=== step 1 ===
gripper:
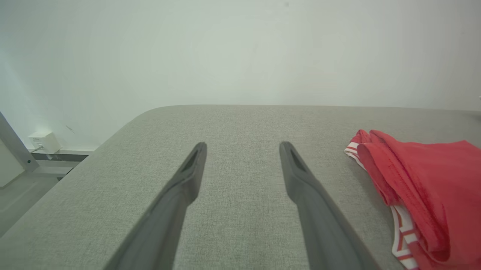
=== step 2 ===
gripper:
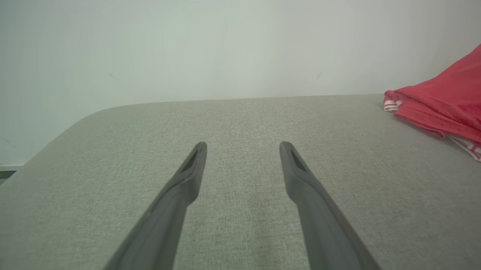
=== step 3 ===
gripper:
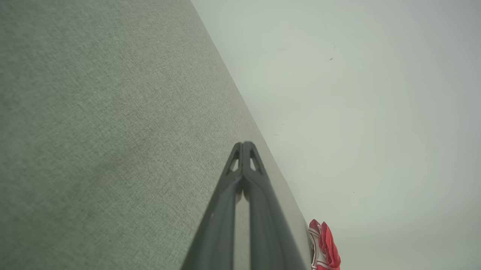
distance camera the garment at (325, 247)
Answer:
574 mm.
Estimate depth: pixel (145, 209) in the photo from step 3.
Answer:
158 mm.
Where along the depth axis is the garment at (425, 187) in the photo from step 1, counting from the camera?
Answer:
177 mm.
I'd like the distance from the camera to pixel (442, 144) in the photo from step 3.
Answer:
617 mm.
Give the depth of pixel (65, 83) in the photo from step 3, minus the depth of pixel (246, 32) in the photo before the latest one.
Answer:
-338 mm.
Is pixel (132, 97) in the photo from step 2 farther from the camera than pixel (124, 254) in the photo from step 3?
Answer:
Yes.
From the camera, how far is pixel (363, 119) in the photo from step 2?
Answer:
290 mm.
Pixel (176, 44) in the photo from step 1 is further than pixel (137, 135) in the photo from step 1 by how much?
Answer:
199 mm.
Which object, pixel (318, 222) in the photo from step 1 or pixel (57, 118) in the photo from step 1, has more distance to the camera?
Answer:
Pixel (57, 118) in the photo from step 1.
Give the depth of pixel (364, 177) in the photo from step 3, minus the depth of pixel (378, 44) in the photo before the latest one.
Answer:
238 mm.
